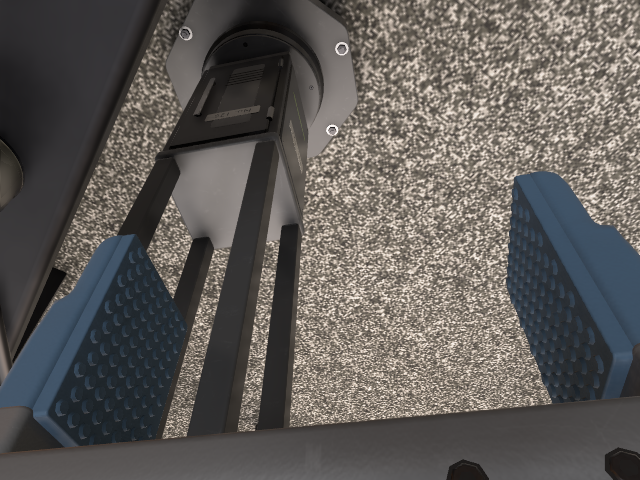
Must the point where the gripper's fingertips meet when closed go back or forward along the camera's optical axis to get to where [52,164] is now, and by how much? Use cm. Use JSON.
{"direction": "forward", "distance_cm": 21.1}

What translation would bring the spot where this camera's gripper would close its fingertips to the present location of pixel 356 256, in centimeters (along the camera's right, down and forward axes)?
(10.0, 4.1, 122.5)

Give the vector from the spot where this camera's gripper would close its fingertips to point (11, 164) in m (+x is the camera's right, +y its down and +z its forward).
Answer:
(-0.214, -0.057, 0.200)

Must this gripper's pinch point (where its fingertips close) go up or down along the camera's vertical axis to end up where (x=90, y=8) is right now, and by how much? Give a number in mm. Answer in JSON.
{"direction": "up", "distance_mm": 138}

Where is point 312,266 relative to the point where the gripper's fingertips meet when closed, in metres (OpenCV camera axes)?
(-0.024, 0.070, 1.251)

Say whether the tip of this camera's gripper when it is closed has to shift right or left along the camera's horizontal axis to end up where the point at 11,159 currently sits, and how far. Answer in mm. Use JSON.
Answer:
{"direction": "left", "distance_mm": 214}

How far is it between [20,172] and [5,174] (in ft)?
0.057

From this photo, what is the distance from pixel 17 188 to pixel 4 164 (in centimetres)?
2.4

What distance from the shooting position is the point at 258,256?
0.456 m

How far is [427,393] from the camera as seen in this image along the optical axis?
1.782 meters

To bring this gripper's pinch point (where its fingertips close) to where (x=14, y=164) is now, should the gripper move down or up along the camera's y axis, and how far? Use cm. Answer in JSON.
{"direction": "up", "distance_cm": 5.8}

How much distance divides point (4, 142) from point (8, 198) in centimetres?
3.8

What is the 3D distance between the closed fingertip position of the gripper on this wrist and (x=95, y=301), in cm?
5.8

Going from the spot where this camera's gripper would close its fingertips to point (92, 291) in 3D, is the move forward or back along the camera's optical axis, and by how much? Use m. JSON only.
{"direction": "back", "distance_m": 0.022}

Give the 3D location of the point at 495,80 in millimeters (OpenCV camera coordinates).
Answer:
(375, -340, 1031)

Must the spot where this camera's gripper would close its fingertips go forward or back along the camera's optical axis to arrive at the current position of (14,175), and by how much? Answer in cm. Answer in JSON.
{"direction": "forward", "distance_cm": 20.4}

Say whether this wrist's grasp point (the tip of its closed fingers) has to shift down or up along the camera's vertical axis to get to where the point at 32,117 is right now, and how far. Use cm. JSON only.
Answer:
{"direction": "up", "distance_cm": 8.7}

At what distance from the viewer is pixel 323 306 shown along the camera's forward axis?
1.489 metres

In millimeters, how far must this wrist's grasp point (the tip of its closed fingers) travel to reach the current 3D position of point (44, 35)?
260

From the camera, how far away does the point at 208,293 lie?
4.786 ft
